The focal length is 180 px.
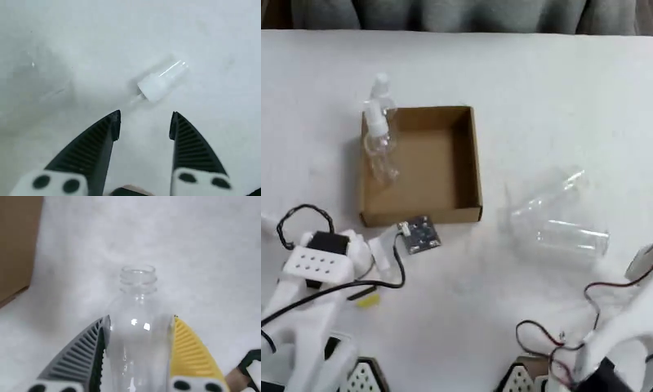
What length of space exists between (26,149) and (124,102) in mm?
117

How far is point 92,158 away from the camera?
92mm

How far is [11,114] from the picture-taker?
0.184m

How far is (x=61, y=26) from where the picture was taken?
15.7 cm

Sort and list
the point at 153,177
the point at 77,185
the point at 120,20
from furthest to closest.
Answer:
the point at 153,177
the point at 120,20
the point at 77,185

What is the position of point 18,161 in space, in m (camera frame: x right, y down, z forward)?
(-0.119, 0.072, 0.203)

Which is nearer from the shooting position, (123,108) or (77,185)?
(77,185)

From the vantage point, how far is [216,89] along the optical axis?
17.4 cm

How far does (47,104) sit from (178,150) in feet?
0.445

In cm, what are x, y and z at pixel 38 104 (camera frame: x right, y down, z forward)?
(-8.7, 0.8, 18.0)

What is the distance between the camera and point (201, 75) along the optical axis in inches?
6.71

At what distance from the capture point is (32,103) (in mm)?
180

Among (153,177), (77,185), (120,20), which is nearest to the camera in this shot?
(77,185)

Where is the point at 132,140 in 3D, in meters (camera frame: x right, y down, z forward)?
(0.004, 0.048, 0.196)

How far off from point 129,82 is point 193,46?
6.5cm

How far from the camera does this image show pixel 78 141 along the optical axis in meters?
0.102

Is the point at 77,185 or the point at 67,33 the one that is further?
the point at 67,33

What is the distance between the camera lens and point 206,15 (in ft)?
0.506

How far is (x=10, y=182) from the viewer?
0.211m

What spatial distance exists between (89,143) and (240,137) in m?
0.163

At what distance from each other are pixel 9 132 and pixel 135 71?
0.468 ft

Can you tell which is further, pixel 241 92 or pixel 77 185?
pixel 241 92

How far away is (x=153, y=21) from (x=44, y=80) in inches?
4.38
